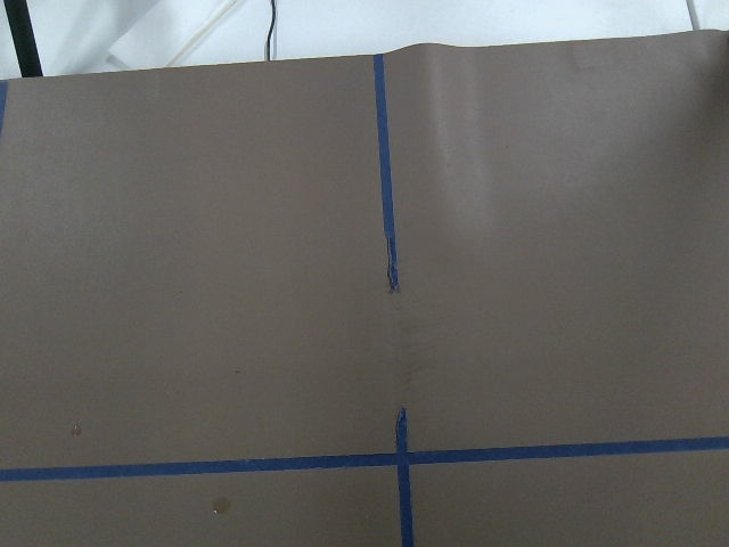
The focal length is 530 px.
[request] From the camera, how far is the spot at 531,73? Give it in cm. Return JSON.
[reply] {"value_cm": 54.1}
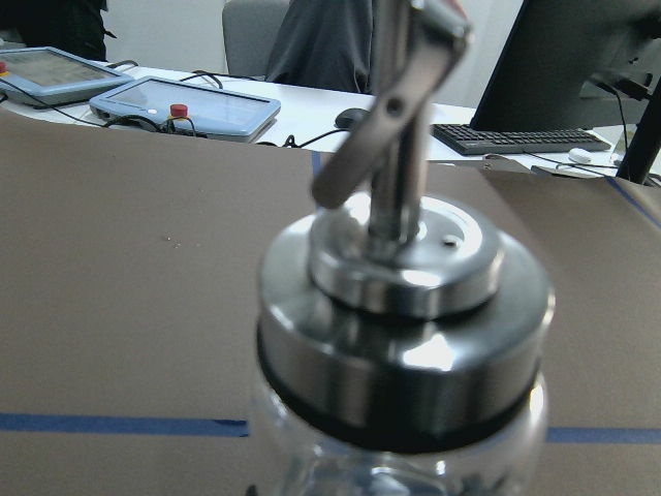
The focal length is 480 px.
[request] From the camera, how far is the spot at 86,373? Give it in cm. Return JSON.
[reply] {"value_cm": 26.7}
